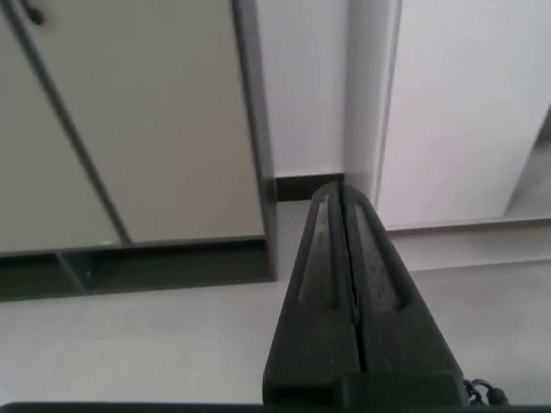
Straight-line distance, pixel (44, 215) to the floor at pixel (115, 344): 238 mm.
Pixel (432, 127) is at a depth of 495 mm.
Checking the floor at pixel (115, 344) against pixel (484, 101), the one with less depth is pixel (484, 101).
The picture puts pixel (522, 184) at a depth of 659 mm.
